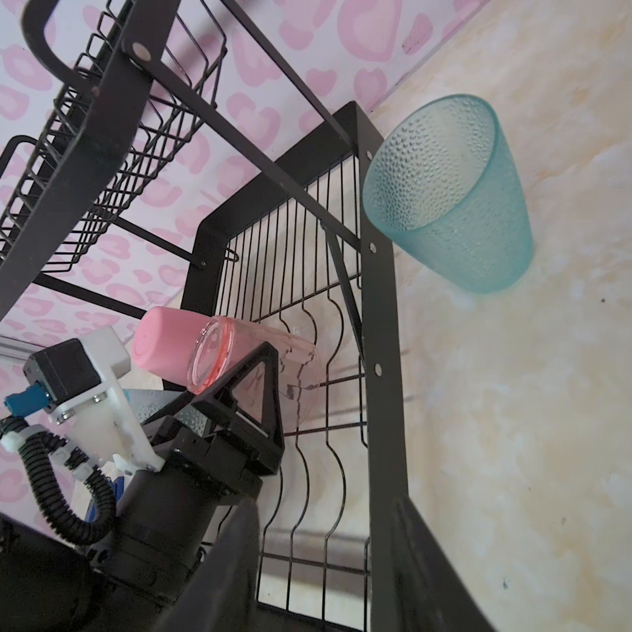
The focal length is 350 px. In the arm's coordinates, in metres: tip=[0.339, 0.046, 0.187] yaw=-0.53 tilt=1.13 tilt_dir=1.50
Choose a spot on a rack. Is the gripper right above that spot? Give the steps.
Rack: at (289, 257)
Going straight down, the gripper lands at: (518, 516)
Error right in the image ≈ -0.198 m
Error up in the image ≈ 0.269 m
Image right, in the arm's axes = (cos(yaw), sin(yaw)) = (cos(-0.53), sin(-0.53)) = (0.863, -0.506)
Image up, in the arm's axes = (-sin(yaw), cos(yaw)) = (0.506, 0.863)
Move = error right × image right + error up × image up = -0.198 × (0.863, -0.506) + 0.269 × (0.506, 0.863) = (-0.035, 0.332) m
Goal = tip + move = (0.339, 0.046) + (-0.035, 0.332) = (0.304, 0.378) m
Distance to move = √((-0.035)² + 0.332²) = 0.334 m
Lined up (within 0.02 m)? 0.334 ≥ 0.02, so no
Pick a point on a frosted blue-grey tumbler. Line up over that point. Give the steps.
Frosted blue-grey tumbler: at (486, 244)
Going straight down, the gripper lands at: (518, 516)
Error right in the image ≈ 0.035 m, ignoring height (the point only appears left of the landing spot because of the viewpoint)
Error up in the image ≈ 0.127 m
Image right, in the arm's axes = (cos(yaw), sin(yaw)) = (cos(-0.53), sin(-0.53)) = (0.863, -0.506)
Image up, in the arm's axes = (-sin(yaw), cos(yaw)) = (0.506, 0.863)
Move = error right × image right + error up × image up = 0.035 × (0.863, -0.506) + 0.127 × (0.506, 0.863) = (0.094, 0.092) m
Goal = tip + move = (0.339, 0.046) + (0.094, 0.092) = (0.433, 0.138) m
Distance to move = √(0.094² + 0.092²) = 0.132 m
Lined up to begin with (within 0.02 m)? 0.132 ≥ 0.02, so no
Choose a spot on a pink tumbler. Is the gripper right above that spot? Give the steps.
Pink tumbler: at (170, 327)
Going straight down, the gripper lands at: (518, 516)
Error right in the image ≈ -0.241 m
Error up in the image ≈ 0.152 m
Image right, in the arm's axes = (cos(yaw), sin(yaw)) = (cos(-0.53), sin(-0.53)) = (0.863, -0.506)
Image up, in the arm's axes = (-sin(yaw), cos(yaw)) = (0.506, 0.863)
Move = error right × image right + error up × image up = -0.241 × (0.863, -0.506) + 0.152 × (0.506, 0.863) = (-0.131, 0.253) m
Goal = tip + move = (0.339, 0.046) + (-0.131, 0.253) = (0.208, 0.299) m
Distance to move = √((-0.131)² + 0.253²) = 0.285 m
Lined up (within 0.02 m)? 0.285 ≥ 0.02, so no
